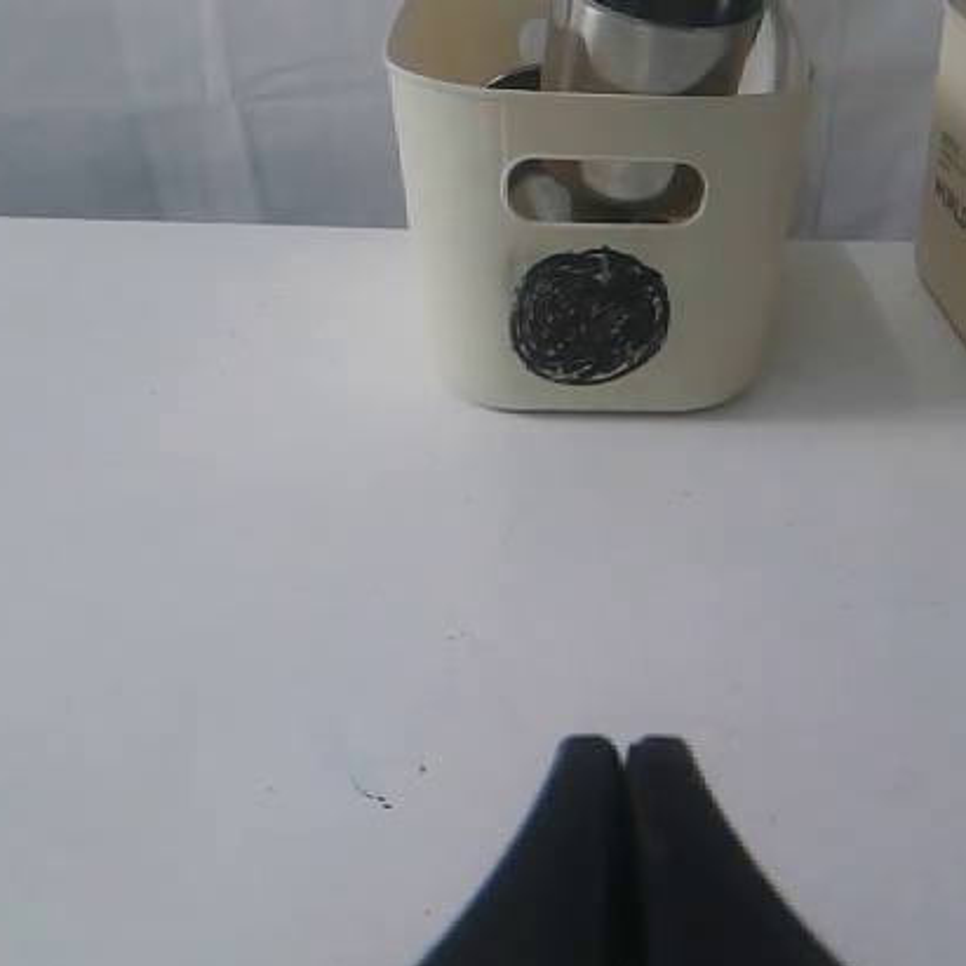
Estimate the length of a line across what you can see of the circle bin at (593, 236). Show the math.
Actual span ≈ 15.4 cm
Opposite edges: (410, 205), (790, 205)
Span in the image = 790 - 410 = 380 px
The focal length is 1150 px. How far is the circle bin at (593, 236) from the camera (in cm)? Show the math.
Distance from the camera = focal length × actual span / span in the image = 1150 × 15.4 / 380 = 46.6 cm
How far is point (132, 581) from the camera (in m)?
0.410
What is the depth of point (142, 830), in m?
0.318
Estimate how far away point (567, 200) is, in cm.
45.9
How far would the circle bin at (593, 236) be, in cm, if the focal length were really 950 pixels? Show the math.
Distance from the camera = focal length × actual span / span in the image = 950 × 15.4 / 380 = 38.5 cm
